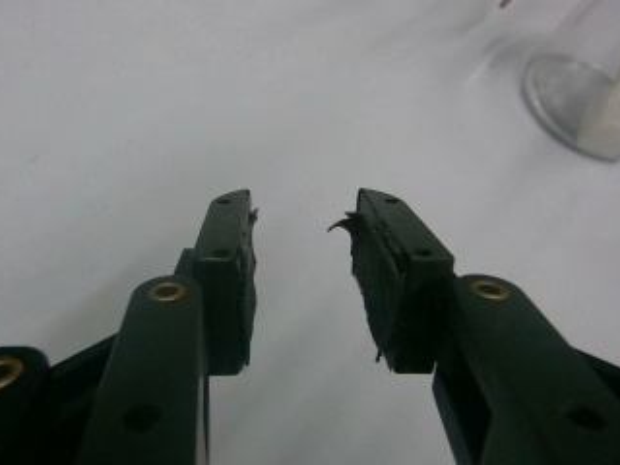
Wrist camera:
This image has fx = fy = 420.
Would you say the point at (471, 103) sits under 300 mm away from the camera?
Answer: yes
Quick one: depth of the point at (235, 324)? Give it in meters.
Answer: approximately 0.078 m
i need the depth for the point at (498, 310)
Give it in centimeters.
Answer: approximately 7.1 cm
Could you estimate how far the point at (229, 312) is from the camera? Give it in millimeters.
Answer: approximately 78 mm
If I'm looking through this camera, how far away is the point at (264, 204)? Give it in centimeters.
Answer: approximately 17.4 cm
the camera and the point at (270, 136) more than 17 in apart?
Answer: no
